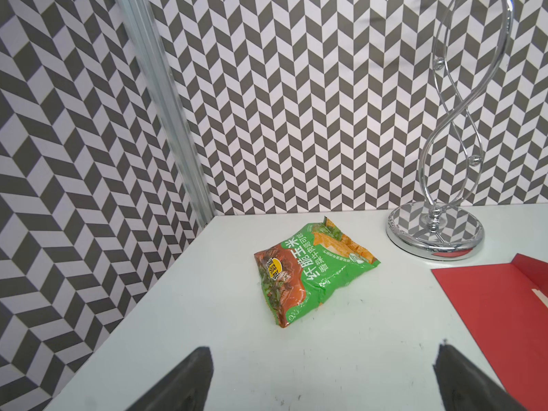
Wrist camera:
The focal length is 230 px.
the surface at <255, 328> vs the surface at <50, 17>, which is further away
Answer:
The surface at <50, 17>
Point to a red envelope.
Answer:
<533, 312>
